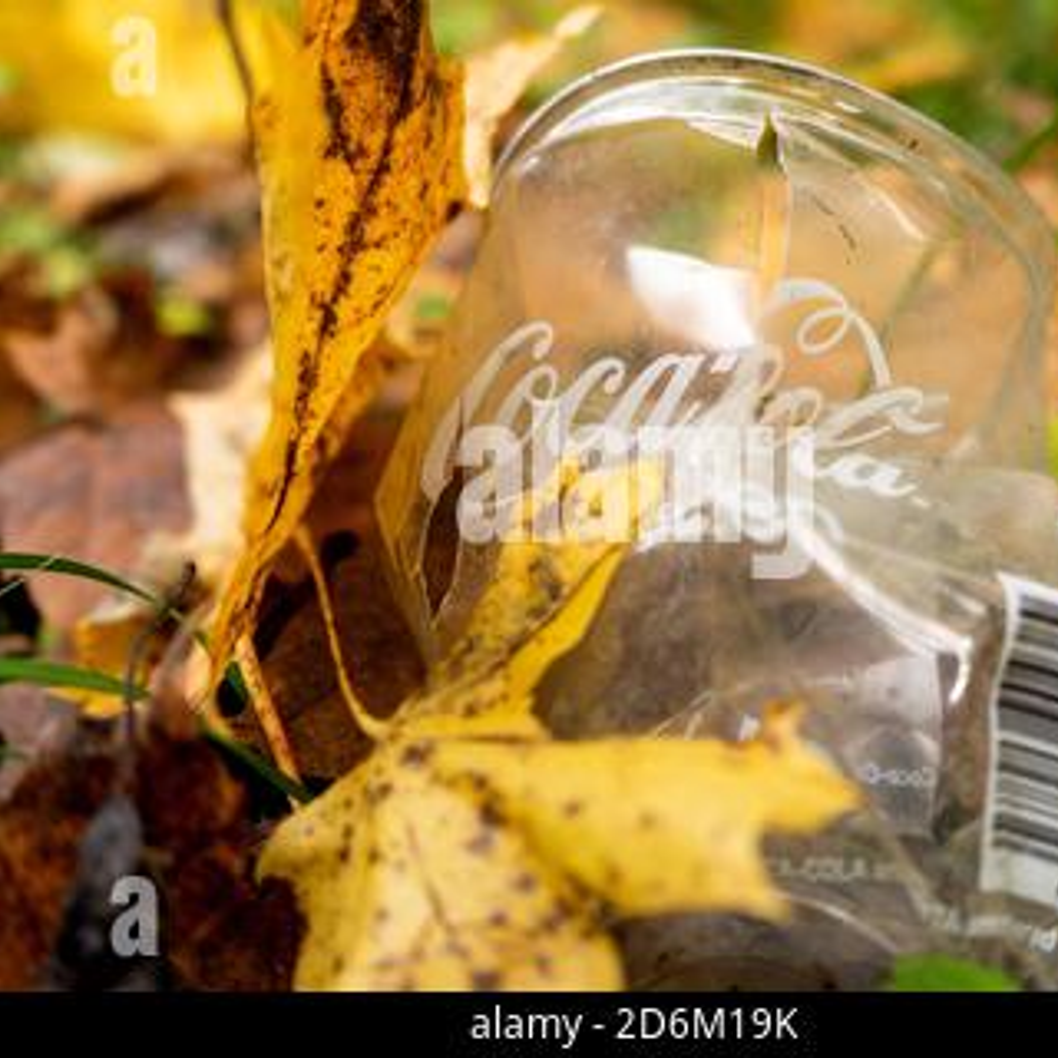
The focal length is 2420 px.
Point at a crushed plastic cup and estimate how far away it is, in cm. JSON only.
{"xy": [818, 514], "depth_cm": 26.3}
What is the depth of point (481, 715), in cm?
24.7
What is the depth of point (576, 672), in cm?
26.3
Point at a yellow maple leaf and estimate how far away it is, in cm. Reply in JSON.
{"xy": [533, 808], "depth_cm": 23.2}
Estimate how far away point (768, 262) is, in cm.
29.3
